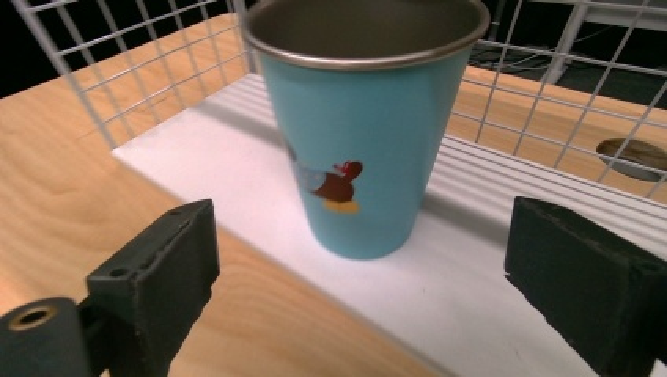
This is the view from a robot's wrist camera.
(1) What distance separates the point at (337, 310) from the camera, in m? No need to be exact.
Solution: 0.18 m
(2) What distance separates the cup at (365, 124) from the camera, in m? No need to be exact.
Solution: 0.12 m
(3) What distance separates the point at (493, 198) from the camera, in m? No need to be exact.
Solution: 0.22 m
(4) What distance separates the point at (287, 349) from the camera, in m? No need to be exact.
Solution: 0.17 m
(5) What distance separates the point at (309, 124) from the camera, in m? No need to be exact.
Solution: 0.13 m
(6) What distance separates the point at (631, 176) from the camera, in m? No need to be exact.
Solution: 0.24 m
